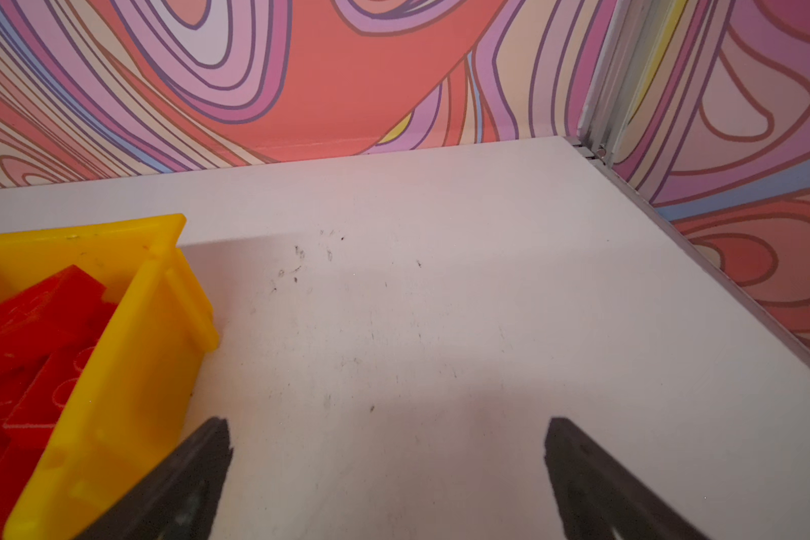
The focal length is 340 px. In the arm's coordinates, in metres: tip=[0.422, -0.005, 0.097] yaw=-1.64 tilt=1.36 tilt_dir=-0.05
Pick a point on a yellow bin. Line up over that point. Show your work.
Yellow bin: at (122, 418)
Going straight down, the gripper lands at: (391, 532)
Gap right in the image ≈ -0.102 m
Gap up in the image ≈ 0.022 m
Image right, in the arm's axes = (cos(yaw), sin(yaw)) = (cos(-1.64), sin(-1.64)) = (-0.069, -0.998)
Image up, in the arm's axes = (-sin(yaw), cos(yaw)) = (0.998, -0.069)
Move = gap right × image right + gap up × image up = -0.102 × (-0.069, -0.998) + 0.022 × (0.998, -0.069) = (0.029, 0.100) m
Goal = tip + move = (0.422, -0.005) + (0.029, 0.100) = (0.451, 0.095) m
Distance to move = √(0.029² + 0.100²) = 0.104 m
Lined up before the move (within 0.02 m)? 0.104 ≥ 0.02, so no
